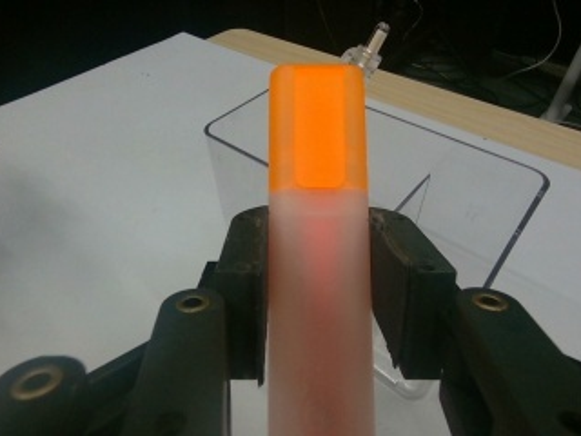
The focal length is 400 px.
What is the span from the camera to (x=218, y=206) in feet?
0.935

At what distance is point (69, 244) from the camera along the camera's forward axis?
26.4cm

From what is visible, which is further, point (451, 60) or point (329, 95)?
point (451, 60)

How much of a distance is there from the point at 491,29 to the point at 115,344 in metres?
1.658

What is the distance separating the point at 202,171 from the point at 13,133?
19.9 cm

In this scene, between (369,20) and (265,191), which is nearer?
(265,191)

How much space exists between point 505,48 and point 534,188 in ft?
6.197

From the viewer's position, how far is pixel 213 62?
1.485 ft

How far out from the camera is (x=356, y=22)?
4.768 feet

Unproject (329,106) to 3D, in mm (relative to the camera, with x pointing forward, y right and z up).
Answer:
(95, 9, 27)

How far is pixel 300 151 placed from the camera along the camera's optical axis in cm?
9.3

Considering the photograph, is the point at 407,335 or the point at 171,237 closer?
the point at 407,335

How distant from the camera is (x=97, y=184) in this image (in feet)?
1.005

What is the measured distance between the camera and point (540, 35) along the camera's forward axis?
1.559 m

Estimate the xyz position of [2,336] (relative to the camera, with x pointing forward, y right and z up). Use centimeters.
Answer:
(21.6, -16.1, -6.6)

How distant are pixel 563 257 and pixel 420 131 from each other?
0.148 meters

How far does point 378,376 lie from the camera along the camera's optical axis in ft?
0.649

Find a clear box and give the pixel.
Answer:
(463, 204)
